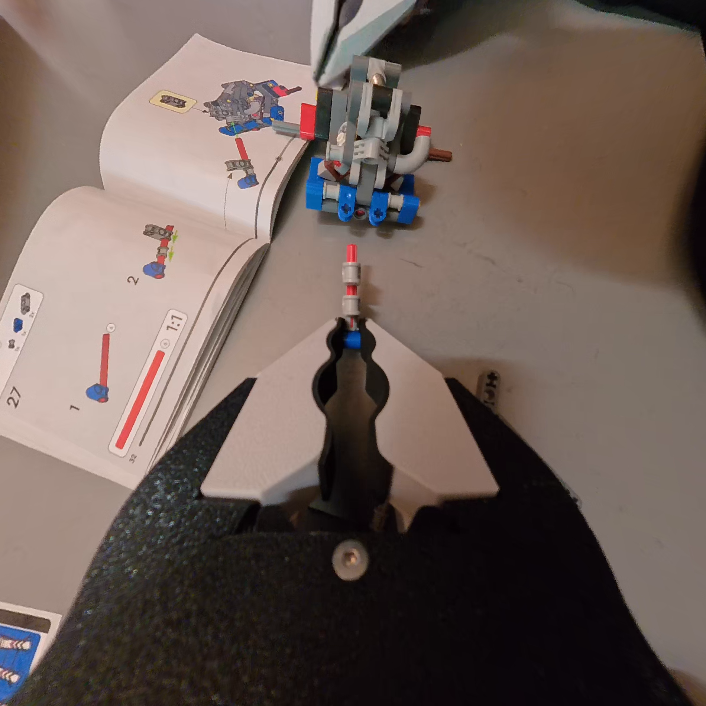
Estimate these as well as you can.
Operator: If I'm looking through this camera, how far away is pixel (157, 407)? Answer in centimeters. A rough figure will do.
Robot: Pixel (157, 407) sits about 14 cm away.
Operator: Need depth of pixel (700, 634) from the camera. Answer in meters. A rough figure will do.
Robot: Maybe 0.12 m.
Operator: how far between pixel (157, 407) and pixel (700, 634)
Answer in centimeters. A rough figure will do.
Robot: Roughly 24 cm.
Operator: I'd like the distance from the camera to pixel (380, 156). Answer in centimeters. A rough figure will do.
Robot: 13 cm.
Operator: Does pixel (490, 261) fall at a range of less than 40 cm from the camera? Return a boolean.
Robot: true
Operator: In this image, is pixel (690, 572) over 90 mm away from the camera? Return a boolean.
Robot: true
